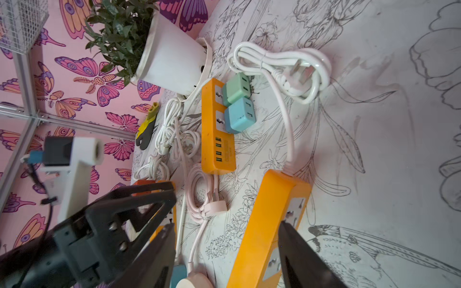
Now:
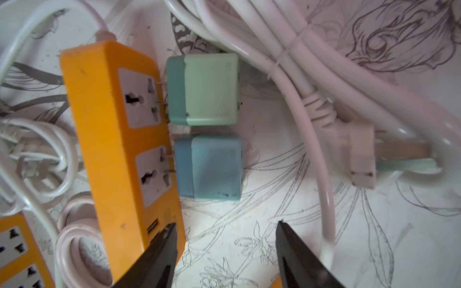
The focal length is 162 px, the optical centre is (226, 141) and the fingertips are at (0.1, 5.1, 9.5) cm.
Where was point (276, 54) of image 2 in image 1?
[260, 64]
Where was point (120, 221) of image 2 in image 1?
[207, 132]
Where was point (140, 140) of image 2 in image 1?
[217, 106]
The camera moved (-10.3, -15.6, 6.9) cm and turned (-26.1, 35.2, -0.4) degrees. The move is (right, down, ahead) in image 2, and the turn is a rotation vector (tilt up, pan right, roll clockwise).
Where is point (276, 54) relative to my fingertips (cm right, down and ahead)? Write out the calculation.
In image 1: (260, 64)
Lens distortion: small, but non-square pixels can throw off triangulation
Depth: about 8.8 cm
Right of the camera: about 2.7 cm
Down from the camera: about -4.4 cm
Offset = (right, down, depth) - fingertips = (2.7, -4.4, 8.8) - (0.1, 5.1, 9.5) = (2.6, -9.5, -0.7) cm
Between the fingers? no
